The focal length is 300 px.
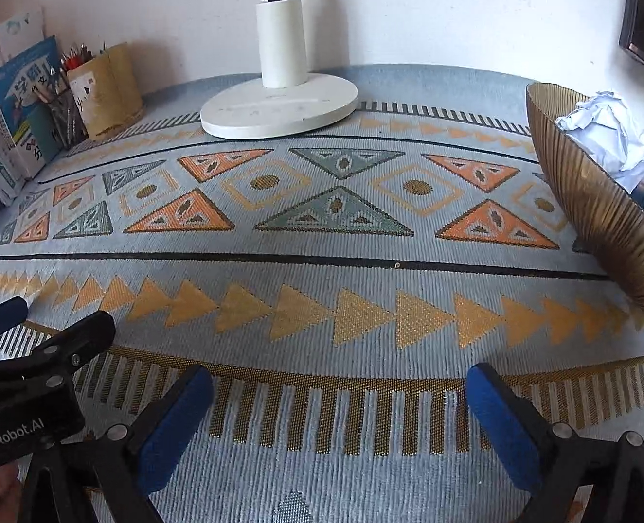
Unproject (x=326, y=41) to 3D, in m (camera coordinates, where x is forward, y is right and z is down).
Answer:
(0.290, 0.001, -0.265)

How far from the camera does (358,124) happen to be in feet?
0.782

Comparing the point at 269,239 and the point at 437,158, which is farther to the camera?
the point at 437,158

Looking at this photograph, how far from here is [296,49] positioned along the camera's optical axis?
24.6cm

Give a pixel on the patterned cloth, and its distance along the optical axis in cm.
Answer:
(334, 237), 15.5 cm

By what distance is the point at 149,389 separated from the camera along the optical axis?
0.106m

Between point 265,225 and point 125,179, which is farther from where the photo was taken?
point 125,179

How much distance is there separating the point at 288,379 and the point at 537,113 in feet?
0.610

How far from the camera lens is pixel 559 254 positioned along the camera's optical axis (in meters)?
0.140

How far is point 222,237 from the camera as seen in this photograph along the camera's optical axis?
0.525 ft

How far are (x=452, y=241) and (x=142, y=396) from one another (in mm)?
170

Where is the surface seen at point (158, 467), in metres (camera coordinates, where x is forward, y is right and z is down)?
(0.057, -0.045, 0.053)

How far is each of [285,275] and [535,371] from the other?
12.4cm

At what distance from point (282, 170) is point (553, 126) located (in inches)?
6.60

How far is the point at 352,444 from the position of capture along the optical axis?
3.61 inches

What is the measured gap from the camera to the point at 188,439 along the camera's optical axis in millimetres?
77

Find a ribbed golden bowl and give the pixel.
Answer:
(616,247)

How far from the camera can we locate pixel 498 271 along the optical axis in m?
0.136

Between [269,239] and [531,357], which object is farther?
[269,239]
